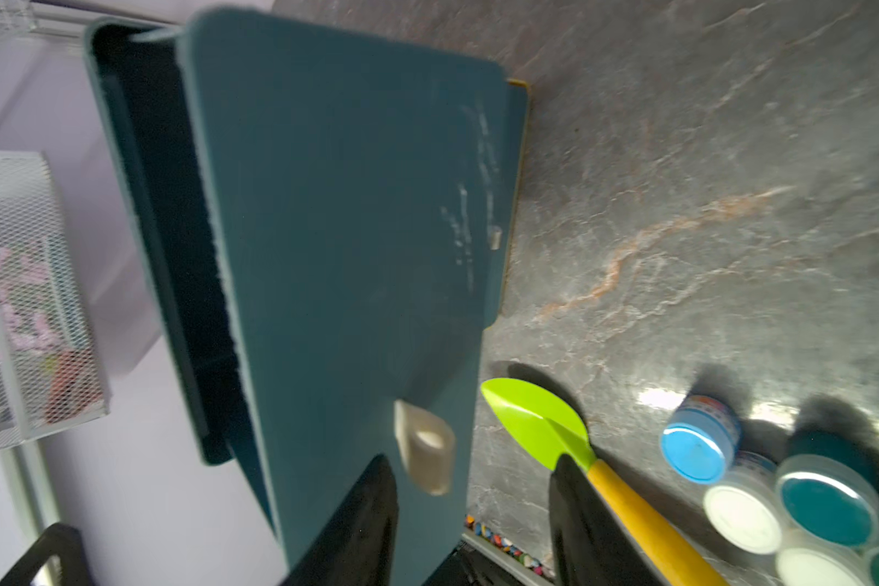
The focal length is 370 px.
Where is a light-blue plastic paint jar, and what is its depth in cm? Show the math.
Location: (701, 434)
Edges: (679, 473), (725, 405)
Apparent size = √((725 − 679)² + (473 − 405)²) = 82 px
Actual size ≈ 4.4 cm
Distance = focal length × actual size ÷ apparent size = 370 × 4.4 ÷ 82 = 19.9 cm
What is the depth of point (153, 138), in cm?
13.2
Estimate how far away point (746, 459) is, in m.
0.204
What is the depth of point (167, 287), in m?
0.149
